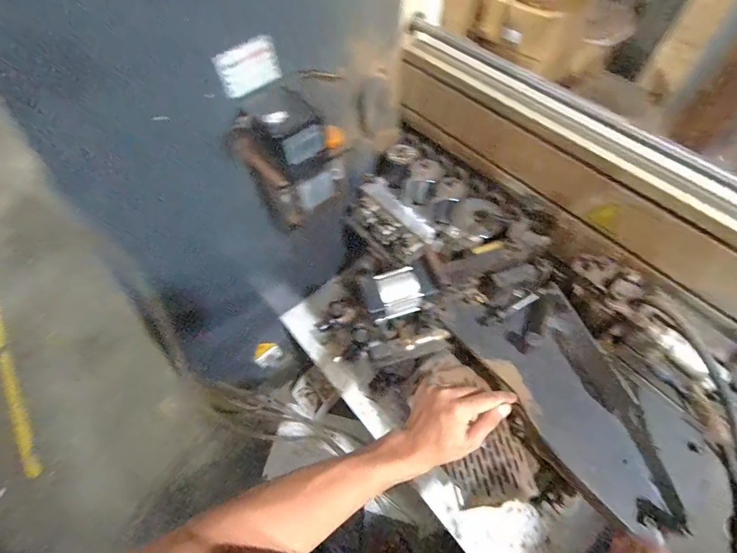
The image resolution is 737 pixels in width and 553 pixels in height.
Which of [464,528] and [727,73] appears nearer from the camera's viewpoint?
[464,528]

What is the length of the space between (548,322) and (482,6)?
2.25m

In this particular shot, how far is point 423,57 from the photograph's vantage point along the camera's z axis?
2.233 feet

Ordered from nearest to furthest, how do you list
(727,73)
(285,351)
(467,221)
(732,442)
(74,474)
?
(732,442)
(467,221)
(285,351)
(74,474)
(727,73)

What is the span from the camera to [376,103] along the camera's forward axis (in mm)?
697

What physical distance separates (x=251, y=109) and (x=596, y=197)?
57.2 centimetres

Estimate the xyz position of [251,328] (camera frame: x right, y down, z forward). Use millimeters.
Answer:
(-325, 144, 998)

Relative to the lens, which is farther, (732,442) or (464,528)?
(464,528)

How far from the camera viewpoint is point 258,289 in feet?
3.10

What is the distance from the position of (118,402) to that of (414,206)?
1538 millimetres

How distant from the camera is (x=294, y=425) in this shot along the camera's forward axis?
1.40m

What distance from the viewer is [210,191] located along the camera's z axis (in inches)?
27.32

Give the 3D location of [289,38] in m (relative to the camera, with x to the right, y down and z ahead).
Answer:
(-0.117, -0.352, 0.528)

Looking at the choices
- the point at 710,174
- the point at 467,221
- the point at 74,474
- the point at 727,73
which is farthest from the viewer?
the point at 727,73

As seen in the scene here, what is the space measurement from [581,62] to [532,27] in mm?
362

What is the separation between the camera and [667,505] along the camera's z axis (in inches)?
19.75

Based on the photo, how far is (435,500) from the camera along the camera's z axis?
2.573 feet

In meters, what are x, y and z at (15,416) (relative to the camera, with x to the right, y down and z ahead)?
(-1.348, 0.536, 1.364)

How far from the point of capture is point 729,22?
1758mm

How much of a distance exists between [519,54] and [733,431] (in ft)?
7.75

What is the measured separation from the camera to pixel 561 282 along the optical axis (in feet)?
2.04

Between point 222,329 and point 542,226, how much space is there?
798mm

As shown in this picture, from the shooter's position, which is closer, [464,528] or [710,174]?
[710,174]
